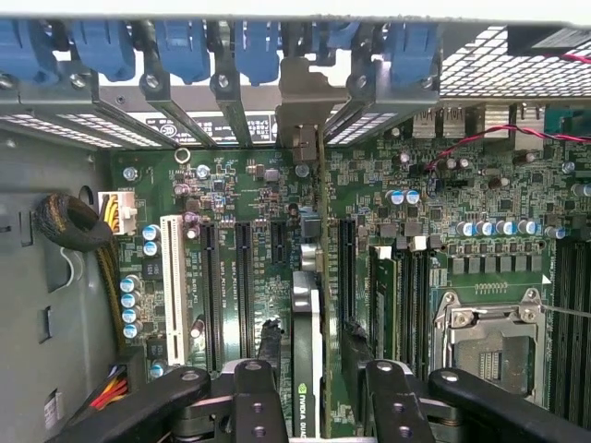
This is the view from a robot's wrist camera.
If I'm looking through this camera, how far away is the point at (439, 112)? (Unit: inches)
8.1in
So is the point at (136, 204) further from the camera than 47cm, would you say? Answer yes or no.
no
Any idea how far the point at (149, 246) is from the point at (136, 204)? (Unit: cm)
2.6cm
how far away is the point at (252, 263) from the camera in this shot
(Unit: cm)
22.0cm
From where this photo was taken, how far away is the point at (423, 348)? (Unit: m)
0.230m
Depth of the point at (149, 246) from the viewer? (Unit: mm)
208mm
